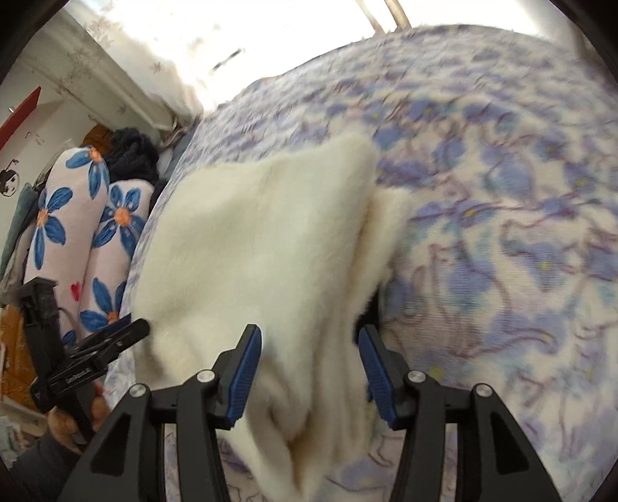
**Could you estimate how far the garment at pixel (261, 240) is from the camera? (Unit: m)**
The garment at pixel (261, 240) sits 0.205 m from the camera.

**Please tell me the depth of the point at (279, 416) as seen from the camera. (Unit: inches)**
The range from the camera to the point at (279, 416) is 5.1 in.

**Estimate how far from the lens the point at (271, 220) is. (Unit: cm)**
The camera is separated from the point at (271, 220) by 20.8 cm.

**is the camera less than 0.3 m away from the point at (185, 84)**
No.

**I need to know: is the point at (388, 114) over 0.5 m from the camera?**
No.

